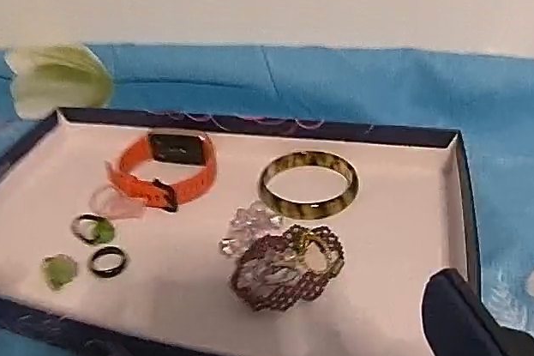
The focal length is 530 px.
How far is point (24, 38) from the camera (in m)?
0.508
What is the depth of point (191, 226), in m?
0.307
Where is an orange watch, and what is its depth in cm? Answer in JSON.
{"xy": [191, 149], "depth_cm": 35.5}
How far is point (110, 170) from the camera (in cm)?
34.4
